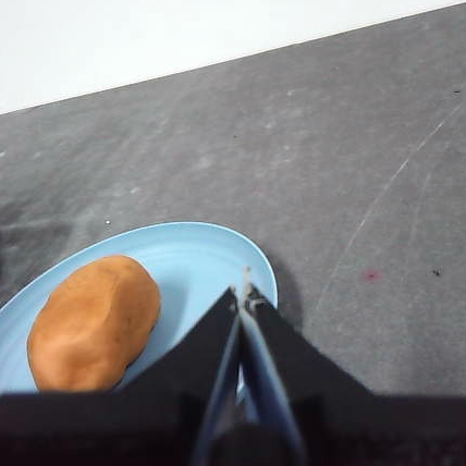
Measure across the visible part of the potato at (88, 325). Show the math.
Real span ≈ 5.9 cm
Opposite edges: (49, 299), (137, 358)
Apparent span = √((137 − 49)² + (358 − 299)²) = 106 px
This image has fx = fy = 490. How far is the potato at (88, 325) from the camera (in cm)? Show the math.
Distance from the camera = focal length × real span ÷ apparent span = 490 × 5.9 ÷ 106 = 27.3 cm
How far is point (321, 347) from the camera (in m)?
0.267
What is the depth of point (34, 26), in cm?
79.0
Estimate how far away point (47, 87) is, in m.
0.850
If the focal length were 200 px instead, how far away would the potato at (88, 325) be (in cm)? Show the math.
Distance from the camera = focal length × real span ÷ apparent span = 200 × 5.9 ÷ 106 = 11.1 cm
